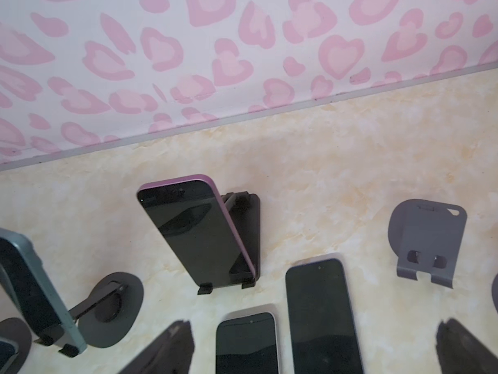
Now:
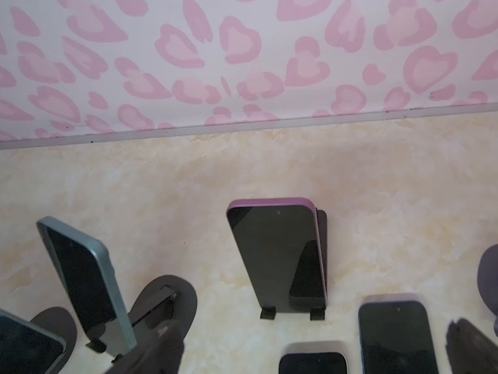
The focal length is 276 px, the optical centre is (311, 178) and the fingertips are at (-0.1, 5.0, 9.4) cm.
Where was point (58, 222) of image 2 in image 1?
out of view
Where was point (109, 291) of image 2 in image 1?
[38, 281]
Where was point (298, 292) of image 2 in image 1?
[238, 269]
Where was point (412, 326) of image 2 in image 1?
[331, 280]
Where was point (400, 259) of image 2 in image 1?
[323, 226]
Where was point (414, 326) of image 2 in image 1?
[332, 280]
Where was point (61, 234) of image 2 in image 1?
out of view
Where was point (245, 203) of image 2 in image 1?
[150, 185]
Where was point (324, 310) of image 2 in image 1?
[256, 280]
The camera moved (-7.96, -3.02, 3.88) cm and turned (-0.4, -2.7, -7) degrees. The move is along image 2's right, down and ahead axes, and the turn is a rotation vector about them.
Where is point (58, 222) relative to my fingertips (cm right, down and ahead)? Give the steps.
In image 1: out of view, so can't triangulate
Depth: about 21.2 cm
Right of the camera: about -19.6 cm
Down from the camera: about 3.2 cm
Offset = (right, down, depth) - fingertips = (-19.6, 3.2, 21.2) - (-0.1, 5.0, 9.4) = (-19.5, -1.8, 11.8) cm
Between the fingers? no
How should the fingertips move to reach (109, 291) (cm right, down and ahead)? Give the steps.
In image 1: (38, 281)
Lens distortion: small
Without the rotation = (38, 281) rotated by (0.4, 2.7, 7) degrees = (53, 243)
Shift in x = 53 - 109 = -56 px
Pixels from centre = 53 - 311 = -258 px
Depth = (focal length * move right - pixels from centre * move ahead) / shift = (276 * (-7.96) - (-258) * 3.88) / (-56) = (-2196.96 - (-1001.04)) / (-56) = -1195.92 / (-56) = 21.4 cm
Right of the camera: about -15.7 cm
Down from the camera: about 8.2 cm
Offset = (right, down, depth) - fingertips = (-15.7, 8.2, 21.4) - (-0.1, 5.0, 9.4) = (-15.6, 3.2, 12.0) cm
Between the fingers? no
